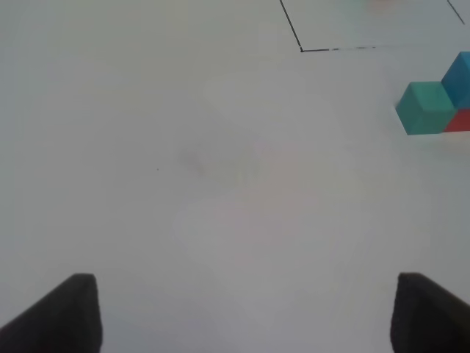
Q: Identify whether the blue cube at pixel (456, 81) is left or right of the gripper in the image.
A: right
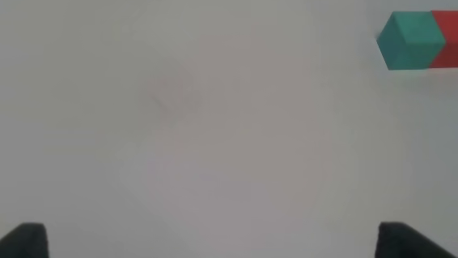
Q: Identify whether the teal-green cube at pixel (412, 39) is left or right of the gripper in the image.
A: right
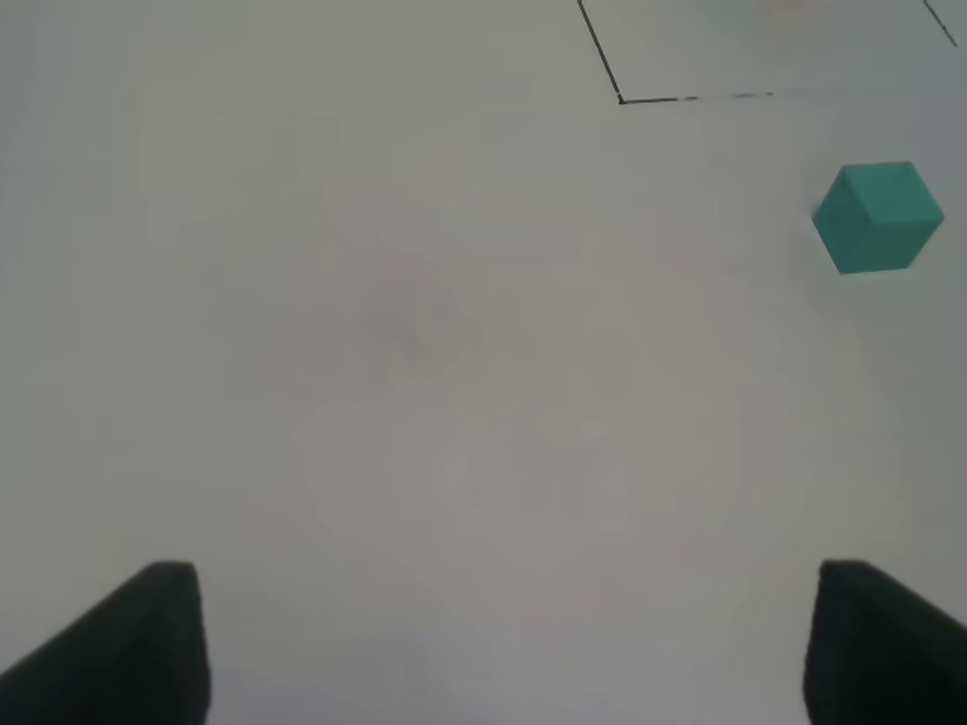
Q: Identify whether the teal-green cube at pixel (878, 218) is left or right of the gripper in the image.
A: right
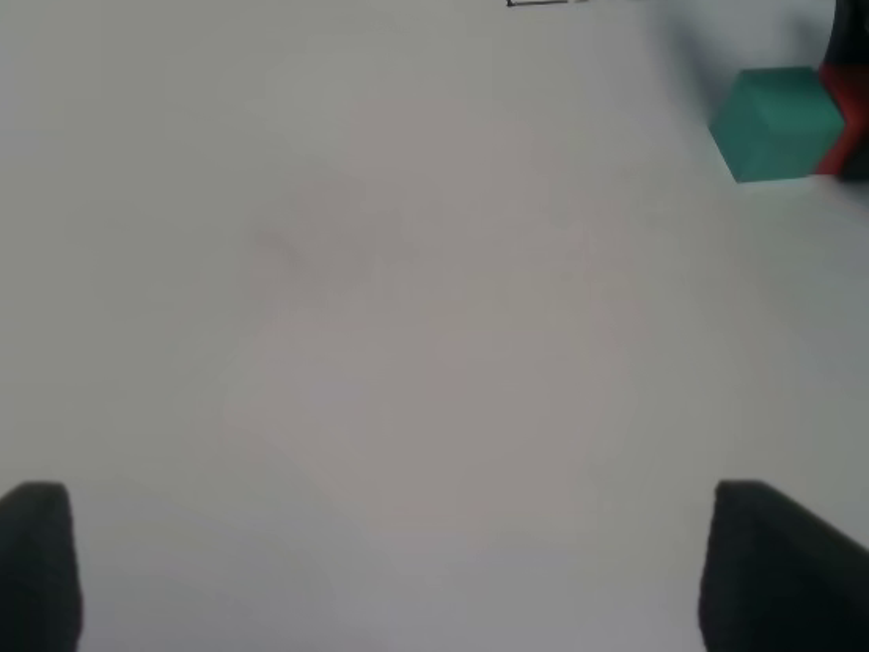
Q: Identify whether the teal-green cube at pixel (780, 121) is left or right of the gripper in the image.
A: right
